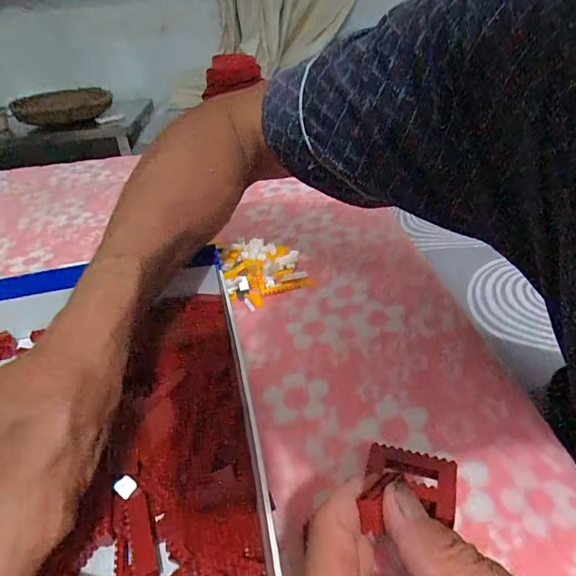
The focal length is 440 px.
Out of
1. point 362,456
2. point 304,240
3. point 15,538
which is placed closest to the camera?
point 15,538

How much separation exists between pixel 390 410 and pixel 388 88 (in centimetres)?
20.4

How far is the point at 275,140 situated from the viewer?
324 mm

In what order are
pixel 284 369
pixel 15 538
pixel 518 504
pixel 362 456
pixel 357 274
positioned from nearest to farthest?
pixel 15 538
pixel 518 504
pixel 362 456
pixel 284 369
pixel 357 274

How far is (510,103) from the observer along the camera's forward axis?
0.27 meters

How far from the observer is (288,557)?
0.21 metres

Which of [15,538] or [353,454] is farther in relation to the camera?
[353,454]

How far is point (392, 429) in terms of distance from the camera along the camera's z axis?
27.5cm

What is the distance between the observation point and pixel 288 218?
0.53 metres

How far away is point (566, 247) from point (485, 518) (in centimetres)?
18.8

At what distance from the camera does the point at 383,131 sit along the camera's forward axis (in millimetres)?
288

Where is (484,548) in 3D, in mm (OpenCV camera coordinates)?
(94, 124, 212)

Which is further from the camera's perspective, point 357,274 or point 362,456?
point 357,274

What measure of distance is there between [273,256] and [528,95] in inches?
9.75

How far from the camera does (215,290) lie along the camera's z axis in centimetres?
38.7

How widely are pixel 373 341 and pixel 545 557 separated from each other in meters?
0.17

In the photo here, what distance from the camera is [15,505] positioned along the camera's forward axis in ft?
0.53

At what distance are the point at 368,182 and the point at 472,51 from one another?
0.10 metres

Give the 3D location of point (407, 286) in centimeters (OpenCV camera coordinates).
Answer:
(10.5, -0.1, 39.0)

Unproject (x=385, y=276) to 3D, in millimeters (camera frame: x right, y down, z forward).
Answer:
(90, -10, 410)

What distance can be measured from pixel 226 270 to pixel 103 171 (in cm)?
40.9

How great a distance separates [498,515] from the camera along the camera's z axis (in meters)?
0.22

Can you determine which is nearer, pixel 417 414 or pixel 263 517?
pixel 263 517
